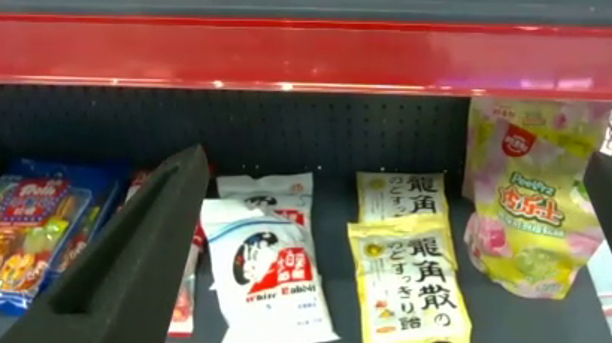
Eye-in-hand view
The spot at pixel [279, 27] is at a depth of 0.25 m.
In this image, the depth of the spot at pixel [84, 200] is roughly 0.62 m.
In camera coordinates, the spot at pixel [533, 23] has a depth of 0.23 m.
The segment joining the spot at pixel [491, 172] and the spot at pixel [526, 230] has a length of 0.07 m.
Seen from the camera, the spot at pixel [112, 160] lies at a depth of 0.68 m.
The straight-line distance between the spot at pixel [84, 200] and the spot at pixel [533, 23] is 0.55 m.
